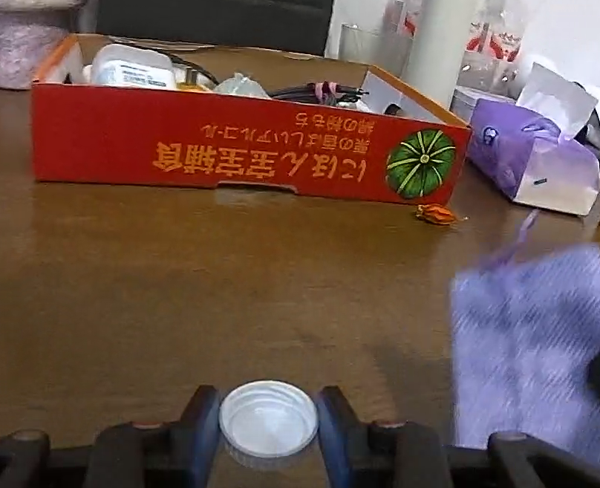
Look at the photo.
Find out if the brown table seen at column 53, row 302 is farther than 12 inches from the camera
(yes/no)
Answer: no
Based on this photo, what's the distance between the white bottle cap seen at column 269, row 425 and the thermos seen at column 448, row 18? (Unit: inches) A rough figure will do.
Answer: around 22 inches
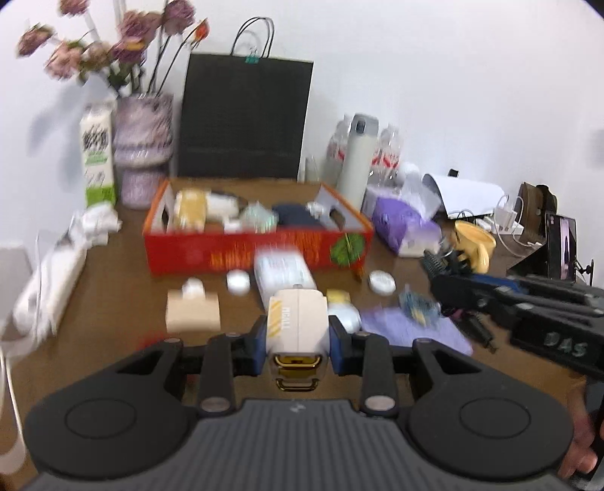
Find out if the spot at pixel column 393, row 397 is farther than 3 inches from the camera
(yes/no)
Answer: no
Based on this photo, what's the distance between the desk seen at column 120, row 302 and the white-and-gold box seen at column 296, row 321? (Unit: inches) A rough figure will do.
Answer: around 11 inches
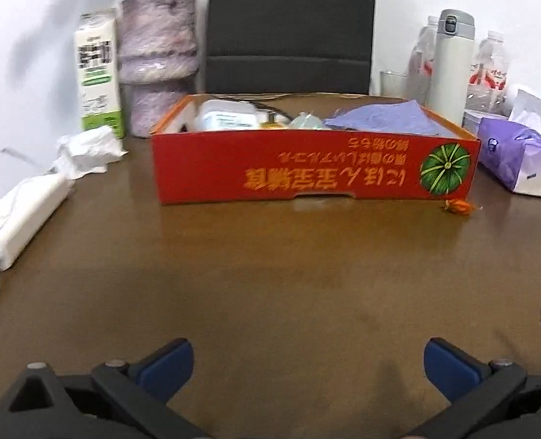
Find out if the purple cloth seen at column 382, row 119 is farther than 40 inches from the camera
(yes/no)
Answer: no
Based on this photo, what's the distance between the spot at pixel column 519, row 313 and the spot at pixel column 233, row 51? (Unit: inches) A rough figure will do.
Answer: around 19 inches
